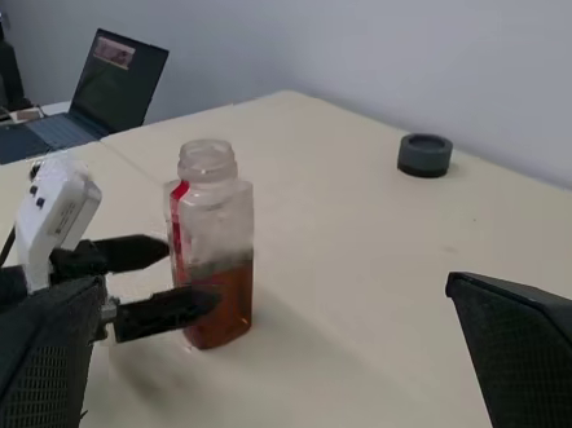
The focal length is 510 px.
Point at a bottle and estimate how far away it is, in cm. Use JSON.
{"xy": [211, 243], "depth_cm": 33.6}
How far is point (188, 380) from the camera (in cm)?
36.5
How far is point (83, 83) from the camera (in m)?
1.114
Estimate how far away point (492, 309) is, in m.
0.087
